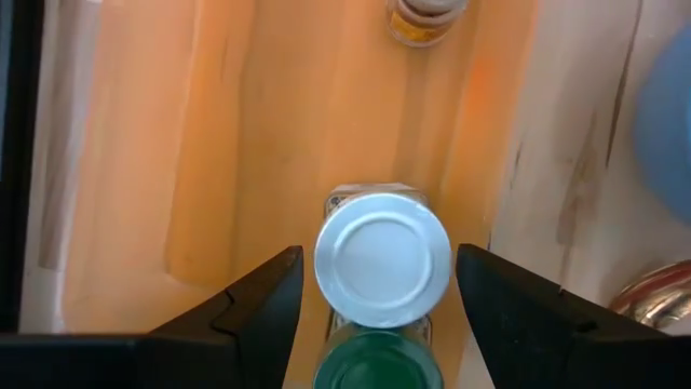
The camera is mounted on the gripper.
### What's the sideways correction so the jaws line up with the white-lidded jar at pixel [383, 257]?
0.1 cm to the right

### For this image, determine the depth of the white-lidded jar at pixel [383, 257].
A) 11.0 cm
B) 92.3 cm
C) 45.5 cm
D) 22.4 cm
A

